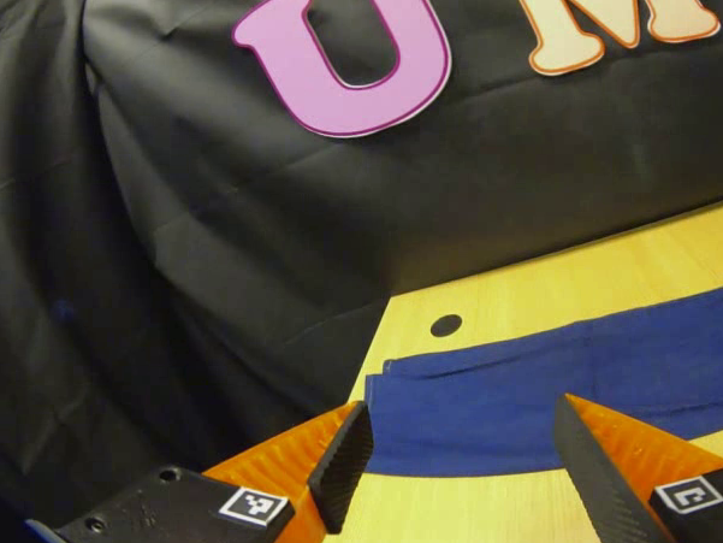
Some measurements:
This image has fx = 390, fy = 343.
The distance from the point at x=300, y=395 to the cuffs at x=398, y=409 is 473 mm.
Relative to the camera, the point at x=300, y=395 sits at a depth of 877 mm.
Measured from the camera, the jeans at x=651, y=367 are 301 mm away.
